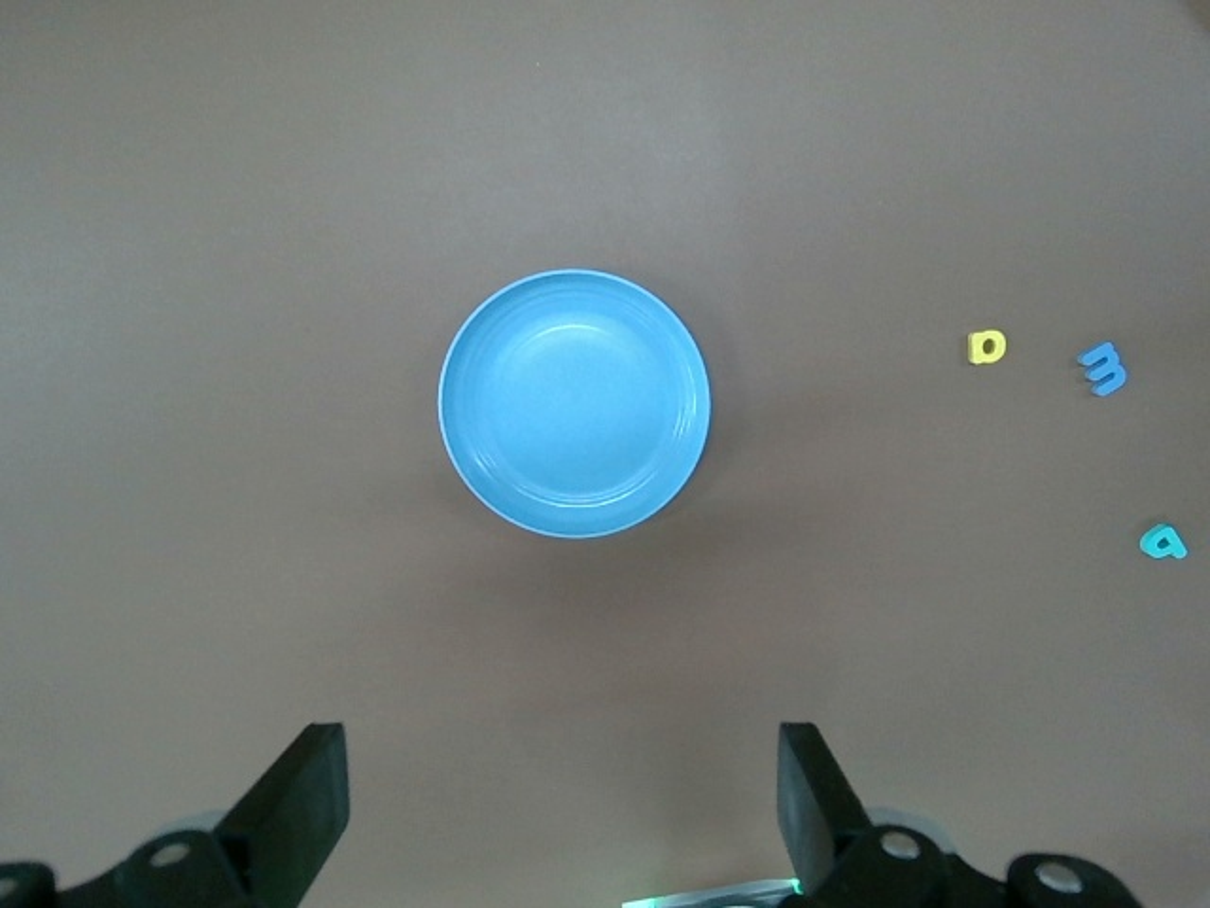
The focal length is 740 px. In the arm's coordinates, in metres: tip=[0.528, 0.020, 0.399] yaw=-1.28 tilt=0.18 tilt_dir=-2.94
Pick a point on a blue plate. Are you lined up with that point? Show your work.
Blue plate: pixel (577, 401)
Spot straight below the gripper: (605, 405)
Offset right in the picture ≈ -0.020 m
Offset up in the picture ≈ 0.004 m
Picture right, in the arm's axes = (cos(yaw), sin(yaw)) = (cos(-1.28), sin(-1.28)) = (0.287, -0.958)
Picture up, in the arm's axes = (-sin(yaw), cos(yaw)) = (0.958, 0.287)
Move = offset right * picture right + offset up * picture up = -0.020 * (0.287, -0.958) + 0.004 * (0.958, 0.287) = (-0.002, 0.020) m
Goal = tip + move = (0.528, 0.020) + (-0.002, 0.020) = (0.526, 0.040) m
Distance to move = sqrt((-0.002)^2 + 0.020^2) = 0.02010 m
Lined up (within 0.02 m)? 0.02010 >= 0.02, so no
